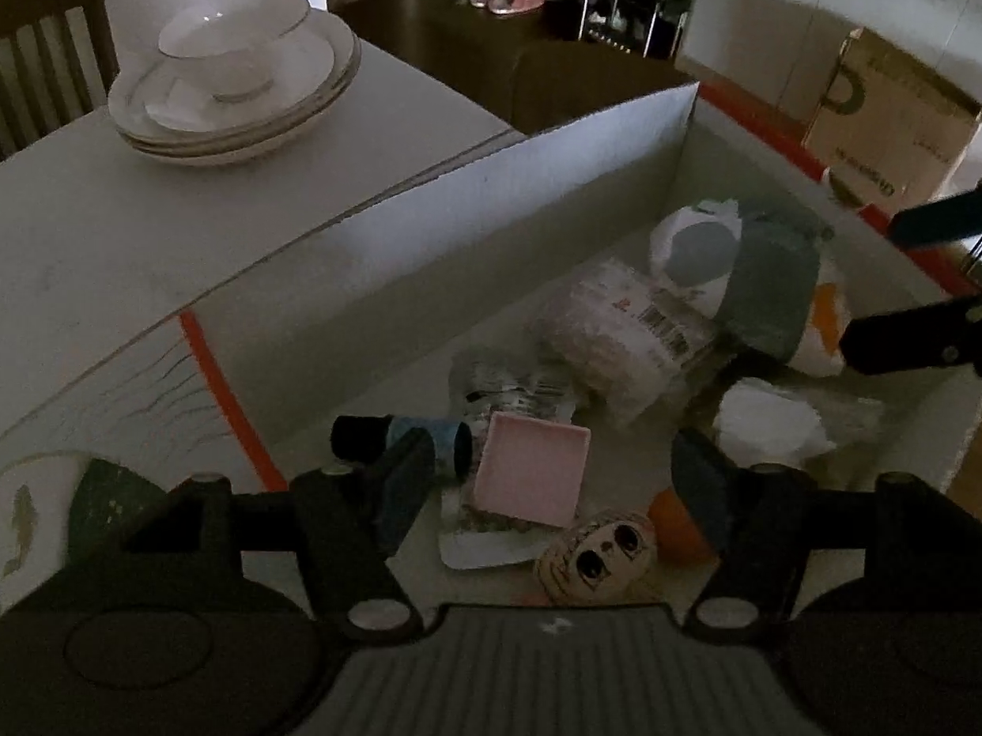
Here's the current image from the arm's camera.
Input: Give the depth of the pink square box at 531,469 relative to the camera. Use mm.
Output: 240 mm
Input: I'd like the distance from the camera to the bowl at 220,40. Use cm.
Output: 33.2 cm
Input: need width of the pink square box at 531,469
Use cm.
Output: 4.3 cm
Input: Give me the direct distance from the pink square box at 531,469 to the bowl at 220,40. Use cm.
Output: 34.7 cm
